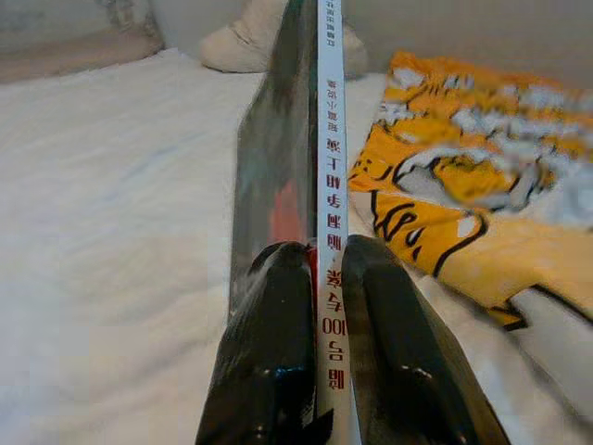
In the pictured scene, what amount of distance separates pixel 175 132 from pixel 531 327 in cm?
54.8

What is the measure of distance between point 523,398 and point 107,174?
0.479m

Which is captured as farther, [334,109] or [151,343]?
[151,343]

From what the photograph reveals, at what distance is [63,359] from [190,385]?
0.292 ft

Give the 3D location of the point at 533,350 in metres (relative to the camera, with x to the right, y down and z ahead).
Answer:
(0.150, 0.082, 0.238)

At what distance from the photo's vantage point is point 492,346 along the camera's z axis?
0.259 meters

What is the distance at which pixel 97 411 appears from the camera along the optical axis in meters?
0.223

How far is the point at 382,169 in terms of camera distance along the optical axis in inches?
18.94

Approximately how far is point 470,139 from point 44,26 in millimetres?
988

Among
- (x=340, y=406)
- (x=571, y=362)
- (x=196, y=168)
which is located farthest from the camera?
(x=196, y=168)

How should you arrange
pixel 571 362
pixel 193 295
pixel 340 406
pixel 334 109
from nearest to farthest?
pixel 340 406
pixel 334 109
pixel 571 362
pixel 193 295

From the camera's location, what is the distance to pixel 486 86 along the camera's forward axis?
2.940ft

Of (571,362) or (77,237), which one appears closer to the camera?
(571,362)

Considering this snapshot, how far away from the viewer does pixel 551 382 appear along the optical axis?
23.5 cm

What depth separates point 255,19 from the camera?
38.71 inches

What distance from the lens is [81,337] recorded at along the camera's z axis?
0.867ft

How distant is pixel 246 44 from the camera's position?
0.991 meters

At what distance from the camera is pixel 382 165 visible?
1.601 feet

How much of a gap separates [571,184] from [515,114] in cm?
32.9

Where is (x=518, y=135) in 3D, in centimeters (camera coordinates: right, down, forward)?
(37.2, -14.2, 62.7)

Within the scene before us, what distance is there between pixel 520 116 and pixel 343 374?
2.642 feet

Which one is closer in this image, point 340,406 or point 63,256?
point 340,406

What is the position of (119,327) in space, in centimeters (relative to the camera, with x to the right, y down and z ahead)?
(-12.7, 7.7, 27.2)
